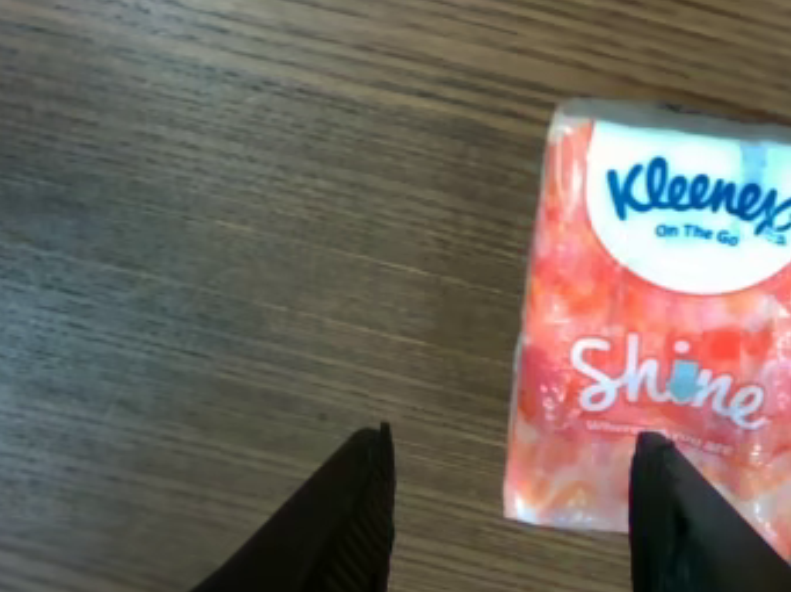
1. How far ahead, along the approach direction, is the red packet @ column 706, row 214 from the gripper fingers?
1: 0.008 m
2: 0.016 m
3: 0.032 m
3
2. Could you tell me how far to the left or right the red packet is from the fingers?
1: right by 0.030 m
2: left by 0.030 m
1
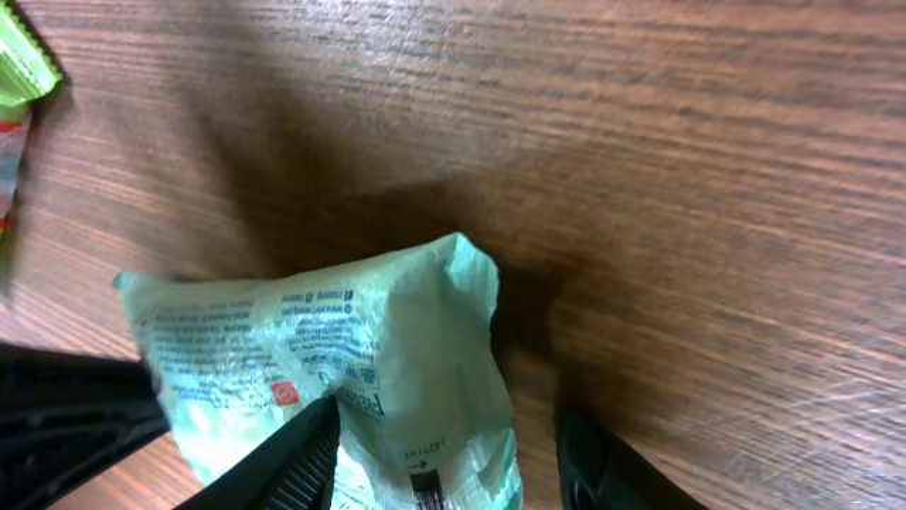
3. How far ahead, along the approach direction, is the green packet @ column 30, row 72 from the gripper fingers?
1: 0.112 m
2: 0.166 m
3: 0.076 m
3
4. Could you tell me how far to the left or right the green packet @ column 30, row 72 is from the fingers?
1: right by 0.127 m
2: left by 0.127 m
2
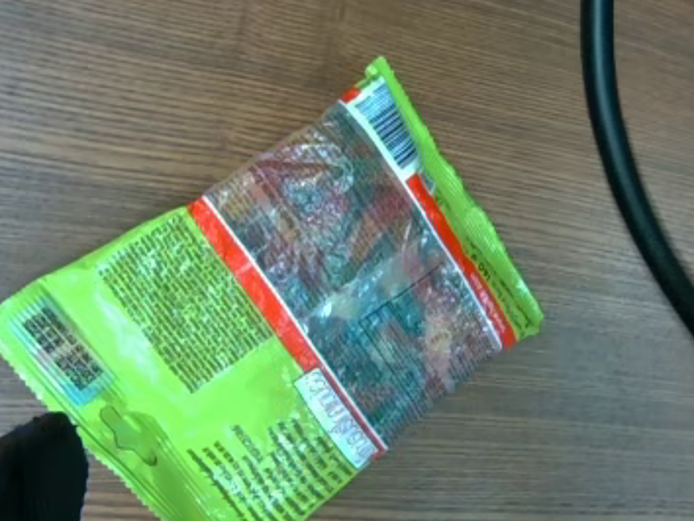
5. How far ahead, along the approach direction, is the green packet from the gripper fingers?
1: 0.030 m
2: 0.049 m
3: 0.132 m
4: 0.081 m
3
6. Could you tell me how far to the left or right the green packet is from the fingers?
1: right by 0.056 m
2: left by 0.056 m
2
